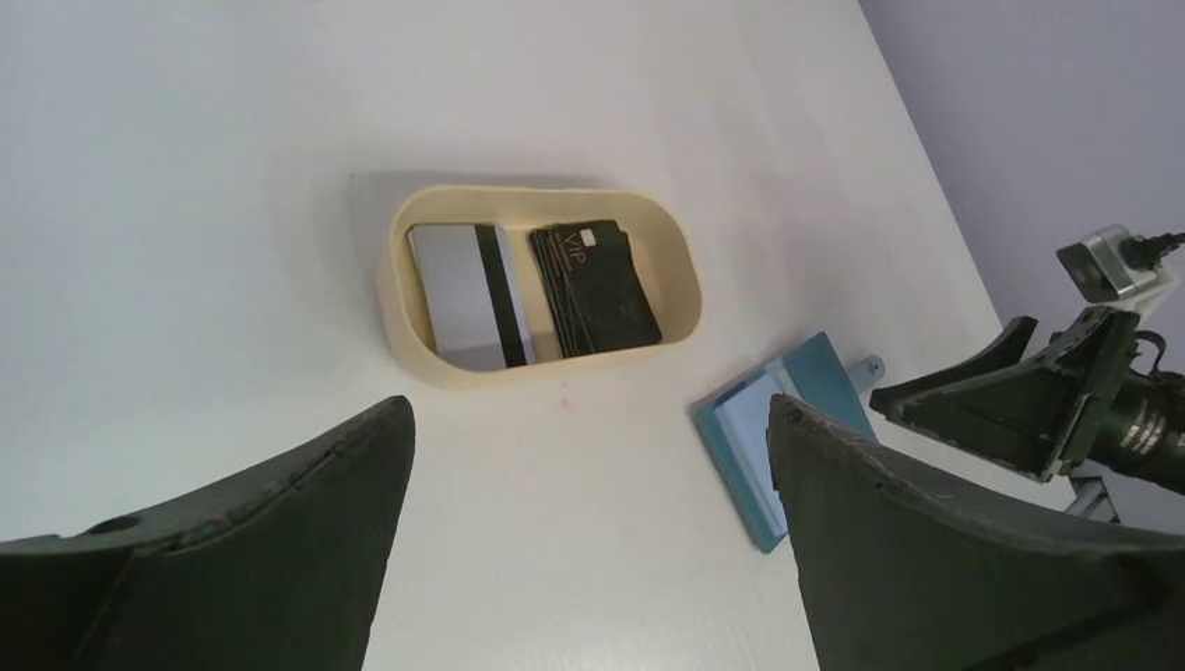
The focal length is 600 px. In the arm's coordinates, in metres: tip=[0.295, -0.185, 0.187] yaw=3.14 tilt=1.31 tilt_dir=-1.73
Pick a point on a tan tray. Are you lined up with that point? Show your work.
Tan tray: at (516, 208)
Going straight down, the gripper lands at: (405, 492)
Gap right in the image ≈ 0.041 m
Gap up in the image ≈ 0.164 m
Image right, in the arm's axes = (cos(yaw), sin(yaw)) = (cos(3.14), sin(3.14)) = (-1.000, 0.002)
Image up, in the arm's axes = (-sin(yaw), cos(yaw)) = (-0.002, -1.000)
Move = gap right × image right + gap up × image up = 0.041 × (-1.000, 0.002) + 0.164 × (-0.002, -1.000) = (-0.041, -0.164) m
Target = tip + move = (0.295, -0.185) + (-0.041, -0.164) = (0.254, -0.349) m
Distance to move = √((-0.041)² + (-0.164)²) = 0.169 m
Lined up (within 0.02 m)? 0.169 ≥ 0.02, so no
